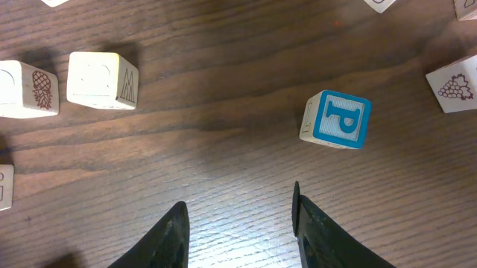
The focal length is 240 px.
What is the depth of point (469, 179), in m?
0.166
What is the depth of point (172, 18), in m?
0.175
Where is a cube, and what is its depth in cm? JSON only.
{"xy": [452, 80], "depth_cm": 15.1}
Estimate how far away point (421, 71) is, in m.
0.171
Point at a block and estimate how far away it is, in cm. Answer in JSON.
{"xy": [337, 111], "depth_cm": 13.9}
